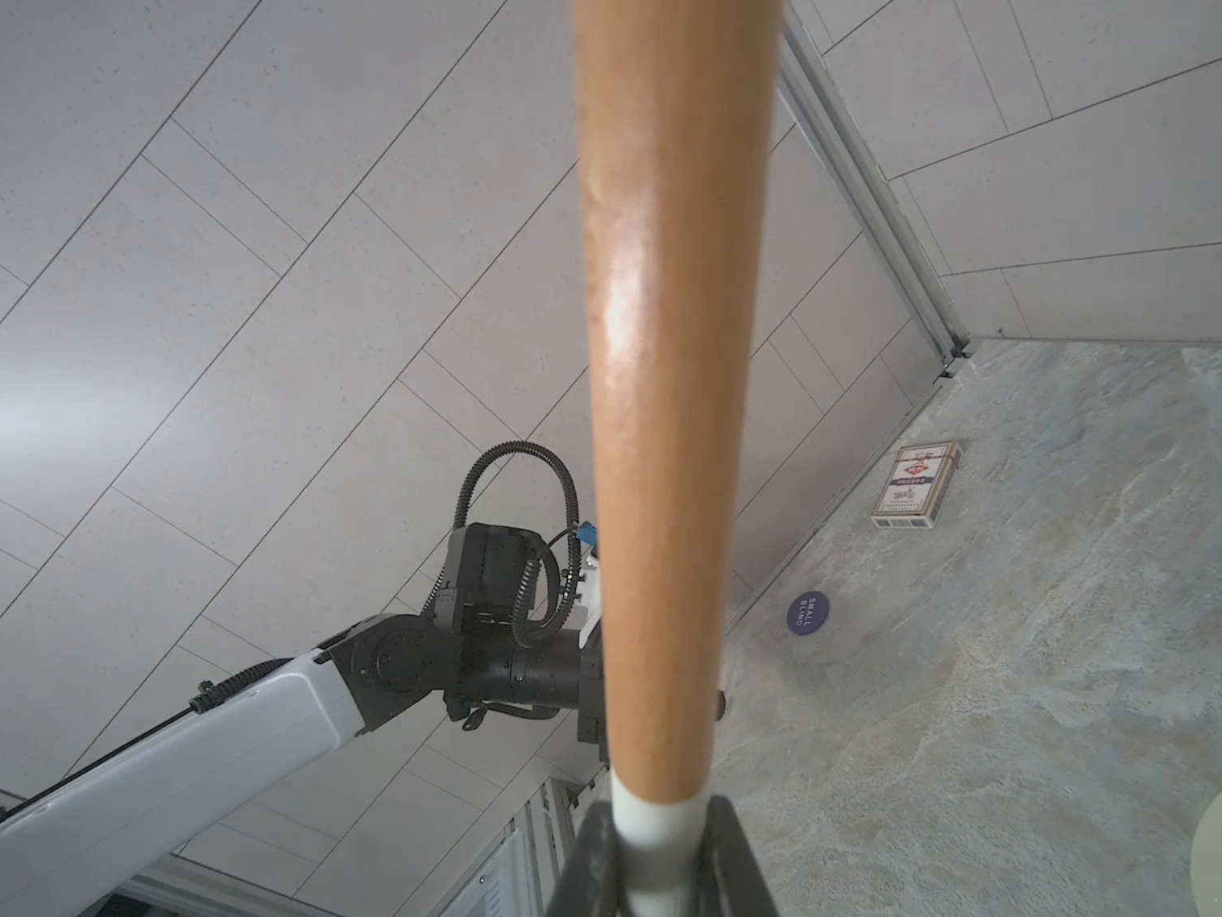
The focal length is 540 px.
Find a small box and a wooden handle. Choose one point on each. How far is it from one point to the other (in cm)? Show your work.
Small box: at (923, 465), depth ≈ 57.1 cm
Wooden handle: at (676, 62), depth ≈ 3.6 cm
Difference in the image plane ≈ 28.3 cm
Depth difference = 57.1 - 3.6 = 53.5 cm
Straight-line distance = √(difference in the image plane² + depth difference²) = √(28.3² + 53.5²) = 60.5 cm
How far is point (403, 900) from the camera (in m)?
0.707
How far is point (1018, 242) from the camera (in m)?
0.514
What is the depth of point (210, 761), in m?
0.311
